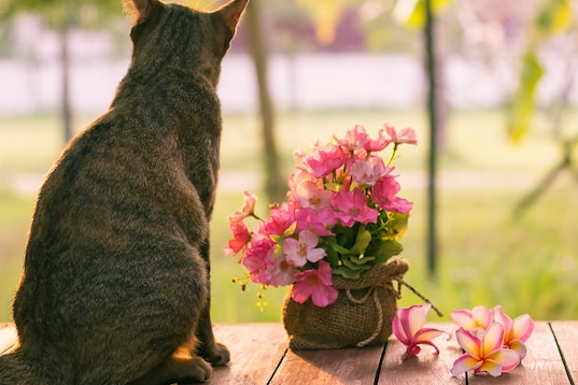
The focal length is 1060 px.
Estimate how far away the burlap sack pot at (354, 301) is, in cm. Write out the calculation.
Opposite edges: (282, 311), (408, 270)
Real size ≈ 35.6 cm
Size in the image = √((408 - 282)² + (311 - 270)²) = 133 px
Distance = focal length × real size / size in the image = 1060 × 35.6 / 133 = 283.7 cm
